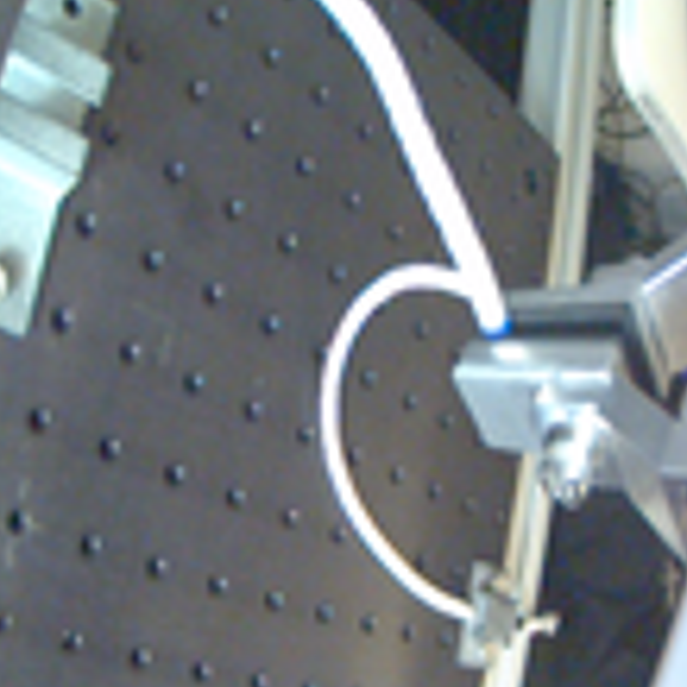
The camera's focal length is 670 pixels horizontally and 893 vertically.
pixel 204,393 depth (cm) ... 22.8
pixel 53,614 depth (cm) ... 19.2
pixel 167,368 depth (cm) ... 21.9
